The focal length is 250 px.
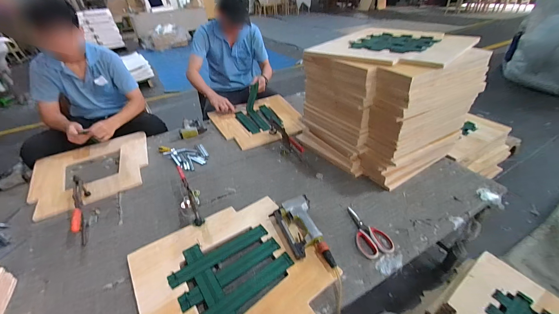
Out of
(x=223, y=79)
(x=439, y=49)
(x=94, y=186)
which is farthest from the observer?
(x=223, y=79)

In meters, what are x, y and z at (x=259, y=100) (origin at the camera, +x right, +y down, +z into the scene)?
(-0.128, -0.367, 1.596)

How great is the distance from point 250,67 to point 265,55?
13.0cm

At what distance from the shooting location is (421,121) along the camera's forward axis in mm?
789

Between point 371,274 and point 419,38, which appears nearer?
point 371,274

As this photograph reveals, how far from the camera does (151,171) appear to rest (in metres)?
1.097

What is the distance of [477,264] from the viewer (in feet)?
3.318

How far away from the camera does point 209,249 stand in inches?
29.34

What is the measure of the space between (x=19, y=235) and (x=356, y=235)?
44.53 inches

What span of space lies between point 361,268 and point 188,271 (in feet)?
1.569

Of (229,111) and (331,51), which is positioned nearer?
(331,51)

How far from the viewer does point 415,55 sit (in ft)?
2.518

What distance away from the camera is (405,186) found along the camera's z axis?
0.915m

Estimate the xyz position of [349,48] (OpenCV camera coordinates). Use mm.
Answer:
(258, -397, 901)

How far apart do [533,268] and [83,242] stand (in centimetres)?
181.5

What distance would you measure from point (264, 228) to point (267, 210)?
0.073 m

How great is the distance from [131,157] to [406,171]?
4.003 ft

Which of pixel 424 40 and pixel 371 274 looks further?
pixel 424 40

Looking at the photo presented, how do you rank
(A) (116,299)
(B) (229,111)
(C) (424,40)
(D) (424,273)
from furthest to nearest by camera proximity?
1. (B) (229,111)
2. (D) (424,273)
3. (C) (424,40)
4. (A) (116,299)

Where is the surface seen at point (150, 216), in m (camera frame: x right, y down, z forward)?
(-0.469, 0.216, 0.897)

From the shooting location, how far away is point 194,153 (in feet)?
3.820

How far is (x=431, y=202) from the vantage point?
0.829m

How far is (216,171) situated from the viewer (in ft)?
3.507
